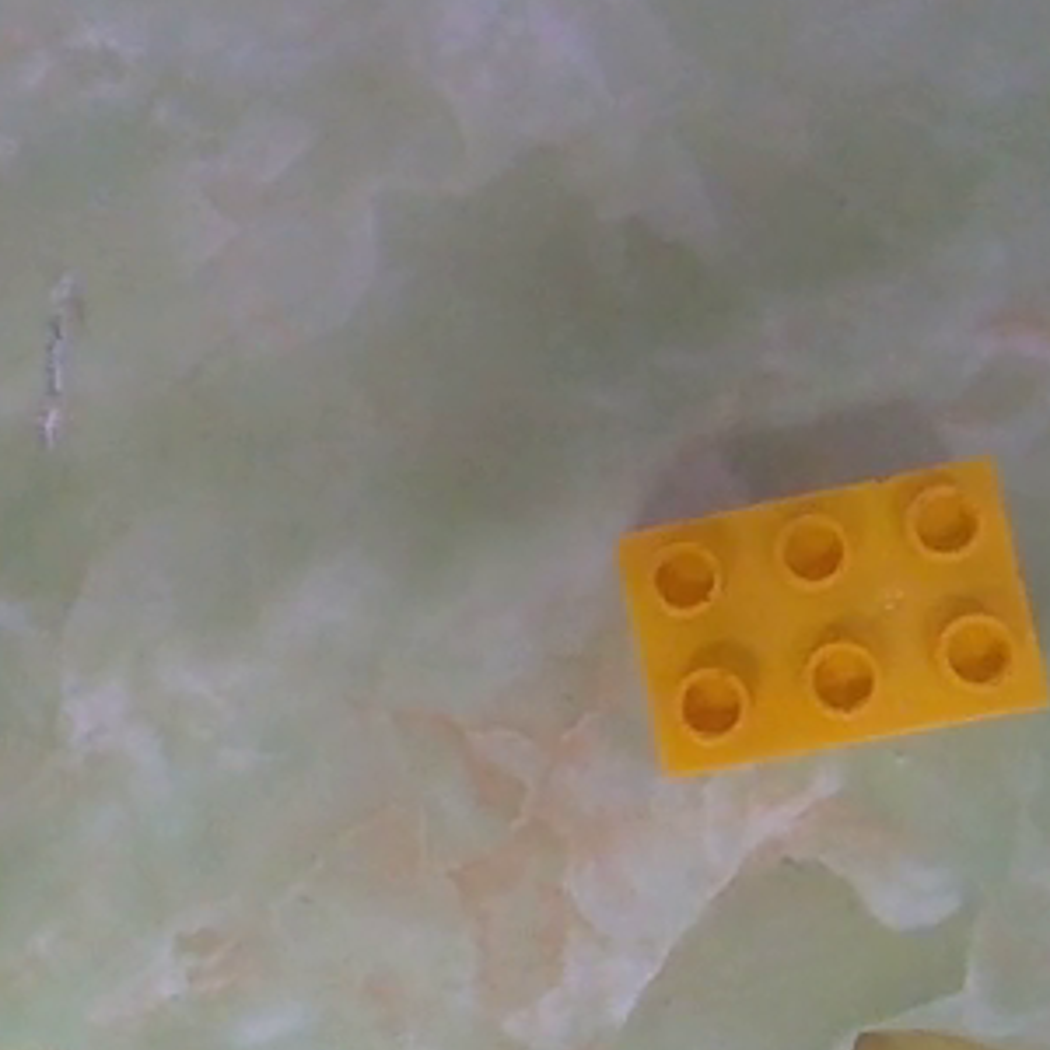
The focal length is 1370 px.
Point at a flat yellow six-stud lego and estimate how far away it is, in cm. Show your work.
Pixel: (838, 614)
Edge pixels: (640, 662), (1023, 580)
Size in pixels = √((1023 - 640)² + (662 - 580)²) = 392 px
True size ≈ 4.7 cm
Distance from the camera = focal length × true size / size in pixels = 1370 × 4.7 / 392 = 16.4 cm
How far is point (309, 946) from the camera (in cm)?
19.8
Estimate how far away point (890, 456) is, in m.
0.190
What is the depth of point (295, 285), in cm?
21.0
